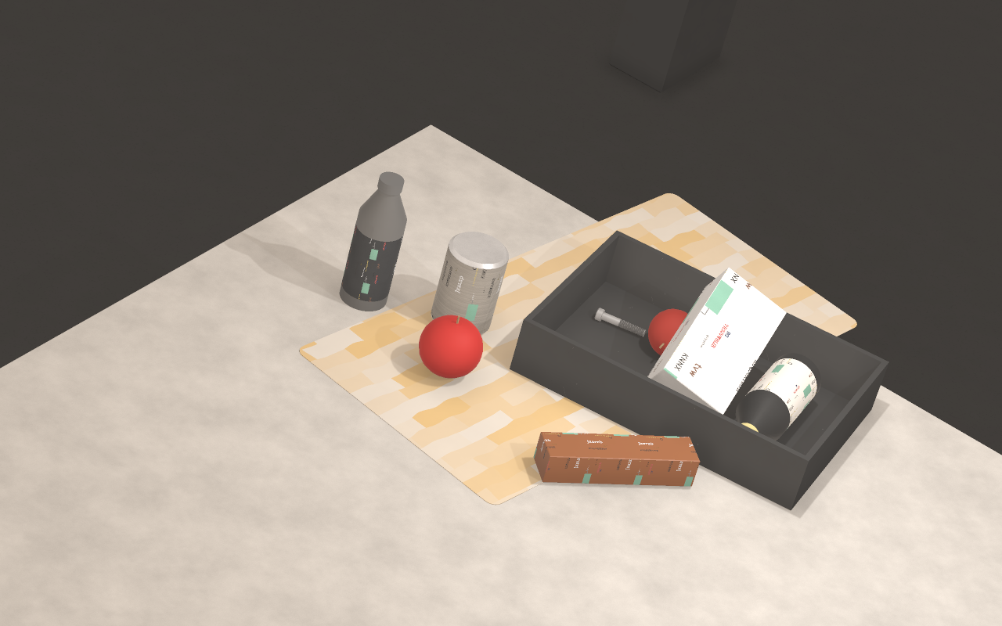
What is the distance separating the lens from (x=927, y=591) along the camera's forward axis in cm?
355.4

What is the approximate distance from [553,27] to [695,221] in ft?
6.184

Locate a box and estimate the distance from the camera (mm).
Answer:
[616,459], 3559 mm

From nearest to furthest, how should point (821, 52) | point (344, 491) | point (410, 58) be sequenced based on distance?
point (344, 491)
point (410, 58)
point (821, 52)

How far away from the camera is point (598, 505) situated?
3545 mm

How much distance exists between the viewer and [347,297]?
147.60 inches

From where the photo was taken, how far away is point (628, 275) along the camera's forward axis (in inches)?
153.26

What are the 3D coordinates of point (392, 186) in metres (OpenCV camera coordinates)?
(-0.128, -0.149, 3.663)

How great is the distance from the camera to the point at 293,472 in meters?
3.471

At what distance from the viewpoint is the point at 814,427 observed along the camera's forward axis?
3758mm

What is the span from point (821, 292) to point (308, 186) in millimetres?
906

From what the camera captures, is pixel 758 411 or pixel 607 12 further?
pixel 607 12

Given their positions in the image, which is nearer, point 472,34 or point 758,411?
point 758,411

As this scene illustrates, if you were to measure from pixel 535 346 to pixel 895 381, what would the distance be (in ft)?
5.384

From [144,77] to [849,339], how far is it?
1313 mm

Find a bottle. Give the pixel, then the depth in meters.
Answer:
[780,395], 3.687 meters

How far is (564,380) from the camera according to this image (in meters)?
3.689

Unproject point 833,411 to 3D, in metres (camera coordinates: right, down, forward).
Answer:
(0.406, 0.120, 3.795)

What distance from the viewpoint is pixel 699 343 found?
366.6cm
